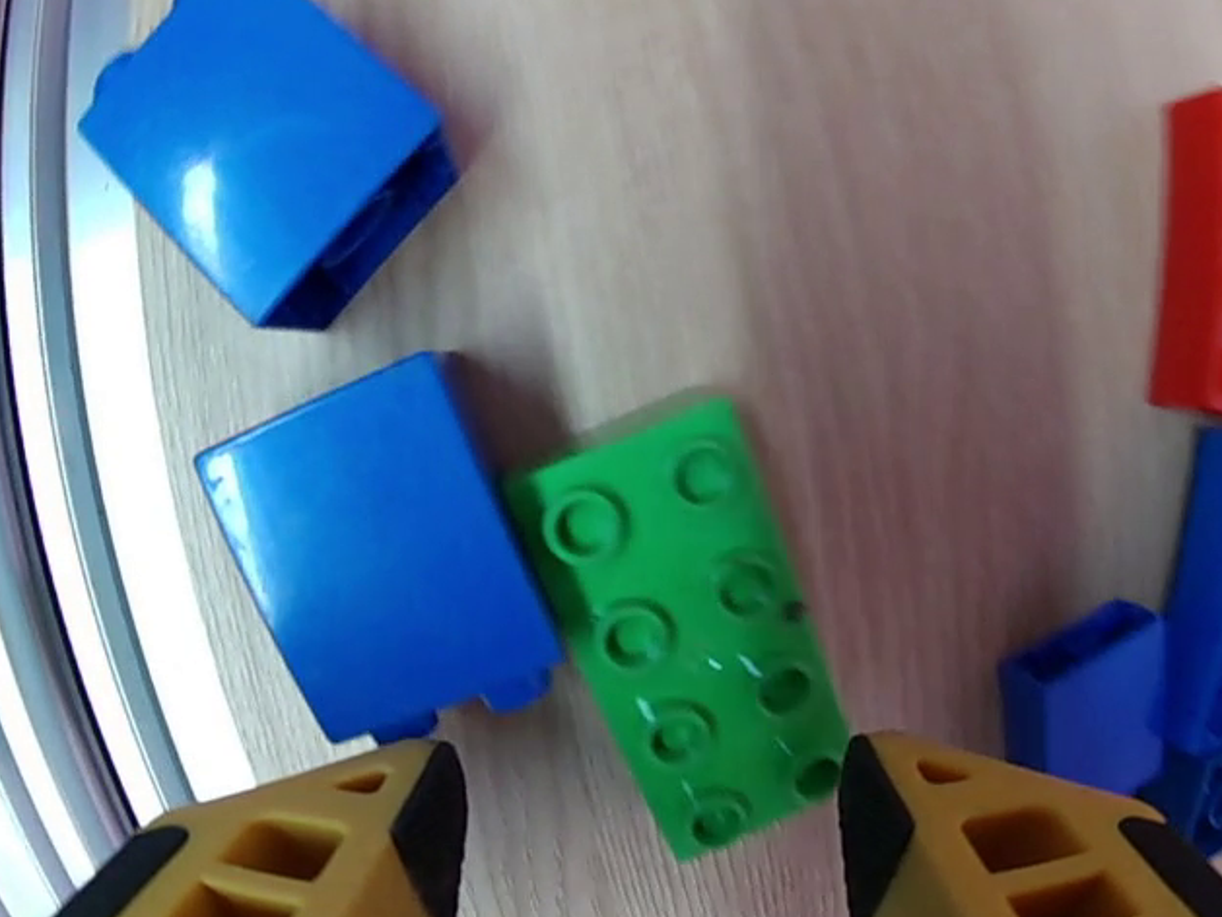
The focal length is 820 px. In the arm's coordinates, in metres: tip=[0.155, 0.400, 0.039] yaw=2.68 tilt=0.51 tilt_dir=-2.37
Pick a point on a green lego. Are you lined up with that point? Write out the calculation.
Green lego: pixel (677, 614)
Going straight down, the gripper lands at: (644, 746)
Error right in the image ≈ 0.005 m
Error up in the image ≈ 0.018 m
Image right, in the arm's axes = (cos(yaw), sin(yaw)) = (cos(2.68), sin(2.68)) = (-0.895, 0.445)
Image up, in the arm's axes = (-sin(yaw), cos(yaw)) = (-0.445, -0.895)
Move = error right × image right + error up × image up = 0.005 × (-0.895, 0.445) + 0.018 × (-0.445, -0.895) = (-0.012, -0.014) m
Goal = tip + move = (0.155, 0.400) + (-0.012, -0.014) = (0.143, 0.386) m
Distance to move = √((-0.012)² + (-0.014)²) = 0.018 m
Lined up (within 0.02 m)? 0.018 < 0.02, so yes
